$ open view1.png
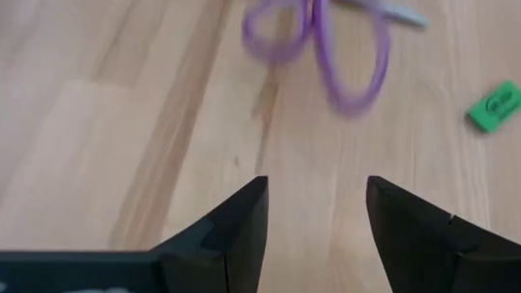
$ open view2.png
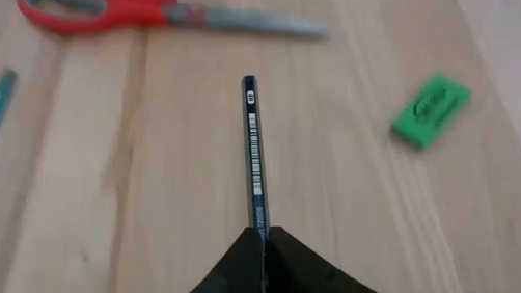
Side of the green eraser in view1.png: right.
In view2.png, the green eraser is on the right.
